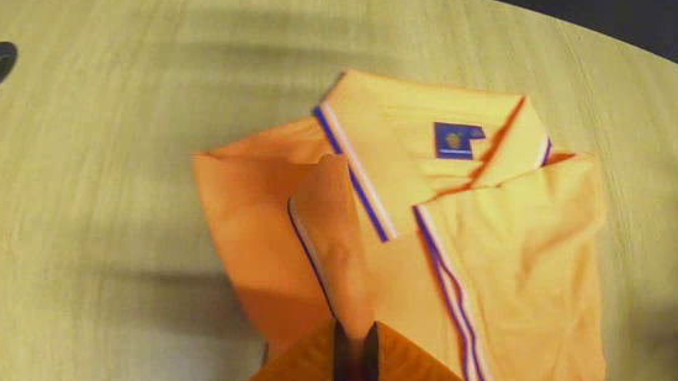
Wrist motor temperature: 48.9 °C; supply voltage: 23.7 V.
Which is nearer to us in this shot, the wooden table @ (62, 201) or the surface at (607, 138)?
the wooden table @ (62, 201)
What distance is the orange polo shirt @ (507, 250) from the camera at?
234 millimetres
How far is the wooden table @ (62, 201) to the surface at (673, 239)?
496 millimetres
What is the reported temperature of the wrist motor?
The reported wrist motor temperature is 48.9 °C.
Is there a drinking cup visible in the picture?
No, there is not.
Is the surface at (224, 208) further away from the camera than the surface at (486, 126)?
no
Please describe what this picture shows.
The picture shows an orange collared shirt with striped trim, partly folded on a pale wood-grain table, with a gripper's orange fingers at the bottom edge.
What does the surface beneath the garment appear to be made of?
The surface appears to be made of wood or a wood-grain material.
